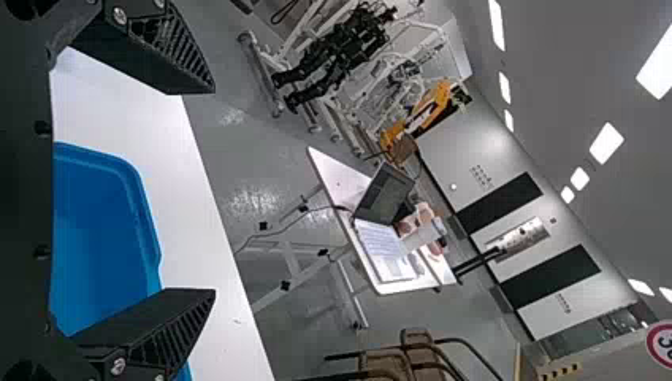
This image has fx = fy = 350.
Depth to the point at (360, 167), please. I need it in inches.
about 178.0 inches
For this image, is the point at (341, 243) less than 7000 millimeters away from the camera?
yes
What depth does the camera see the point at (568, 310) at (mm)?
about 7606 millimeters
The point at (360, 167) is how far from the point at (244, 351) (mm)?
about 4119 millimeters
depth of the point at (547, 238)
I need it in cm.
about 745.7 centimeters
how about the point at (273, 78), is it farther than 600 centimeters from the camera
no
